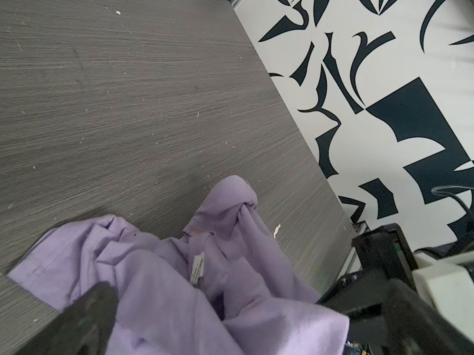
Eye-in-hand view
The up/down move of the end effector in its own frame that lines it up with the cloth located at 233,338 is 0.123 metres down.
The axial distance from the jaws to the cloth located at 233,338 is 0.059 metres.
